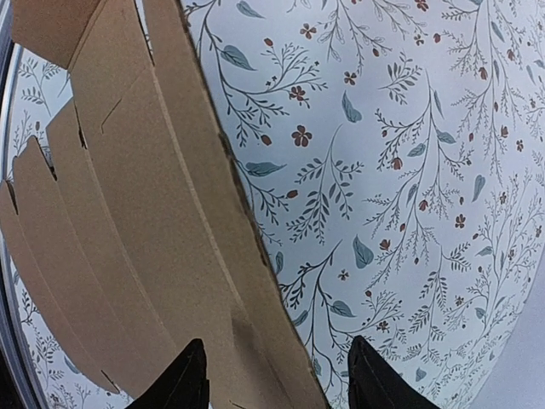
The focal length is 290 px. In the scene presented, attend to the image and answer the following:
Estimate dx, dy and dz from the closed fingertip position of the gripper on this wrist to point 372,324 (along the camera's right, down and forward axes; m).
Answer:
(0.104, 0.077, 0.188)

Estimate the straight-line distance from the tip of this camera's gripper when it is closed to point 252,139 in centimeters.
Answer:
17.1

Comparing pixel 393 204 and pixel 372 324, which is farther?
pixel 372 324

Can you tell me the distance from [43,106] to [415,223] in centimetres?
37.2

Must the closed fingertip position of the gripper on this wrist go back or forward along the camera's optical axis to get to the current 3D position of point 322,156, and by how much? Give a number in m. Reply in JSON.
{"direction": "forward", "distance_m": 0.146}

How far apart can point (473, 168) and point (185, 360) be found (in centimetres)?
32.0

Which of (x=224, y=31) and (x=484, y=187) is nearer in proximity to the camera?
(x=224, y=31)

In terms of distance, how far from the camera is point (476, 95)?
0.822 feet

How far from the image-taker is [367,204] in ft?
0.831

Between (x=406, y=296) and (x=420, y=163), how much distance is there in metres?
0.141

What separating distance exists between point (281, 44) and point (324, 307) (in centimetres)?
24.1

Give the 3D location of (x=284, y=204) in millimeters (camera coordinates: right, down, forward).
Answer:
(9, 1, 242)

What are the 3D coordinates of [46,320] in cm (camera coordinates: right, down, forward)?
(-24.3, 12.5, 22.6)

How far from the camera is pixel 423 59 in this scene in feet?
0.771

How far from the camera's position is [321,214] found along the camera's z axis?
0.249m

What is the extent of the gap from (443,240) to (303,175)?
0.173m

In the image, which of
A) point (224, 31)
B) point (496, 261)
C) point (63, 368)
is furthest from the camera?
point (496, 261)

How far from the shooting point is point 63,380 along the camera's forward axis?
24.5 cm

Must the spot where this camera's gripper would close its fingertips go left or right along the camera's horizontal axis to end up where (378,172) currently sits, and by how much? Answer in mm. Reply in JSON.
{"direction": "right", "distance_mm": 93}

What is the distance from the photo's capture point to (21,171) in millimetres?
186

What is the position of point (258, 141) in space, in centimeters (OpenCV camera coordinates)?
(-1.2, -4.9, 22.9)

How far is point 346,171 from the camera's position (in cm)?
24.5

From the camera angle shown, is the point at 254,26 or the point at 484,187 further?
the point at 484,187

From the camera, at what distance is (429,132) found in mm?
250

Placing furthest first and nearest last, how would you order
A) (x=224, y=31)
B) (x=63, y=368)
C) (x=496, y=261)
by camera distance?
1. (x=496, y=261)
2. (x=63, y=368)
3. (x=224, y=31)

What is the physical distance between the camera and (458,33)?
0.235 meters

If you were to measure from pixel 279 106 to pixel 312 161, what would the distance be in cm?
5.3
